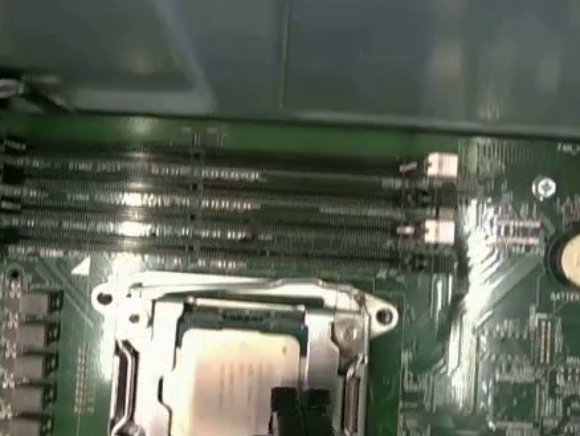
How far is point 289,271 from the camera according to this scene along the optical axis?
0.18 meters

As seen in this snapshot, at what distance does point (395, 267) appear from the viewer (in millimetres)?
178

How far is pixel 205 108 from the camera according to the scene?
6.72 inches

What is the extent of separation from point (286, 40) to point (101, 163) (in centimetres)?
9.3

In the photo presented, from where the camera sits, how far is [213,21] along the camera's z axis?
104 mm

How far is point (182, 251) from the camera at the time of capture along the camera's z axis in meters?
0.17

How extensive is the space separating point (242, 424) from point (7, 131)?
0.411 feet

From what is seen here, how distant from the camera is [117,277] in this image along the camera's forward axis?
0.575 feet

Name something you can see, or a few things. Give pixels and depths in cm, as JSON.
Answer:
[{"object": "cpu", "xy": [229, 384], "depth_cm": 16.8}]

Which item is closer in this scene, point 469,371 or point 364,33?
point 364,33

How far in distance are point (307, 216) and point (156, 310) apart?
0.192ft

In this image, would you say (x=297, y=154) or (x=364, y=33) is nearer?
(x=364, y=33)

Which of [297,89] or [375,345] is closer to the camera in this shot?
[297,89]

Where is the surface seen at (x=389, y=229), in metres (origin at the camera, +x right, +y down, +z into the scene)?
(0.033, 0.004, 0.177)

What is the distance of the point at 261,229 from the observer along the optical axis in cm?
17.6

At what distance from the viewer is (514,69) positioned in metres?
0.12

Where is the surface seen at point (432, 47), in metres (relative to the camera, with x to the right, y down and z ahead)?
(0.030, -0.036, 0.111)
